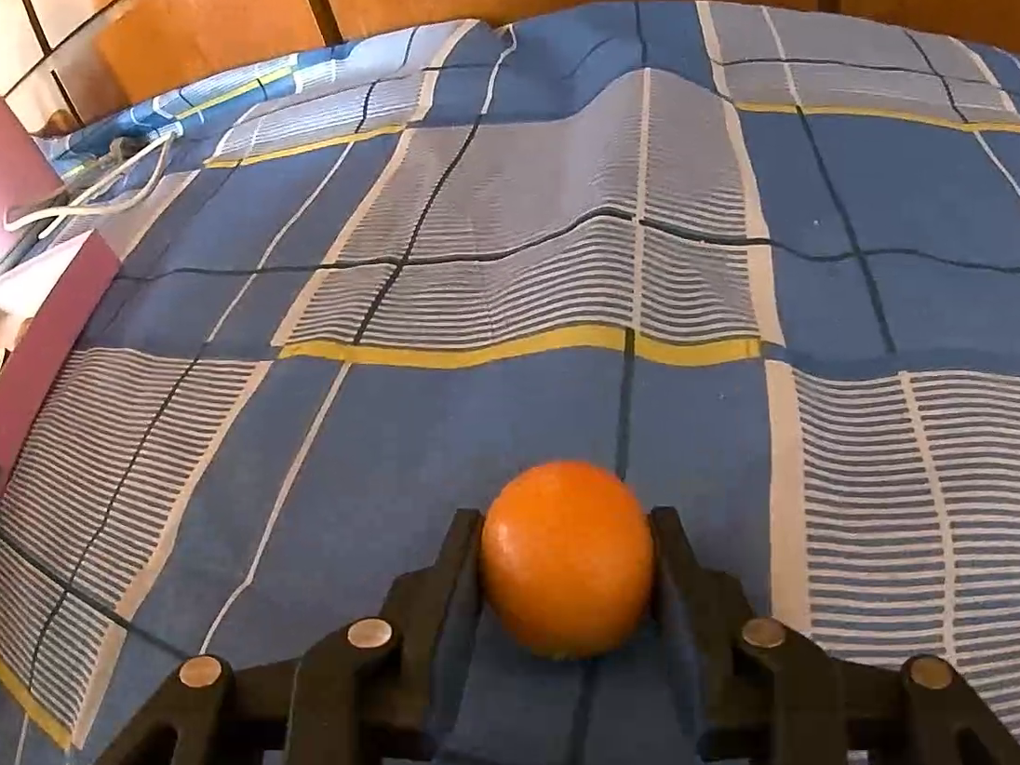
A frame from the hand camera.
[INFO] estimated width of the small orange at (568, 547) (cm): 3.2
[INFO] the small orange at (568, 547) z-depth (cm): 9.6
